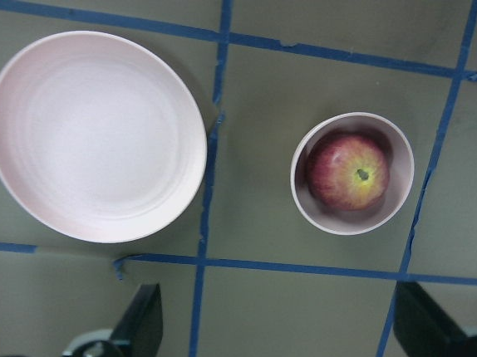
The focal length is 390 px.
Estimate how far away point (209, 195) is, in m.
0.416
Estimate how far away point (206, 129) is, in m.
0.394
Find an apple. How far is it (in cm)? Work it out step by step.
Position in the image: (347, 170)
Edge pixels: (306, 171), (388, 171)
Span in pixels = 388 − 306 = 82 px
Real span ≈ 7.6 cm
Distance = focal length × real span / span in pixels = 390 × 7.6 / 82 = 36.1 cm
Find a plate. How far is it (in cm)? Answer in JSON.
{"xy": [95, 129], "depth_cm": 37.9}
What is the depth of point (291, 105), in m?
0.395
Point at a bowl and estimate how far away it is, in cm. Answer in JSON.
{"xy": [331, 220], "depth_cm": 39.3}
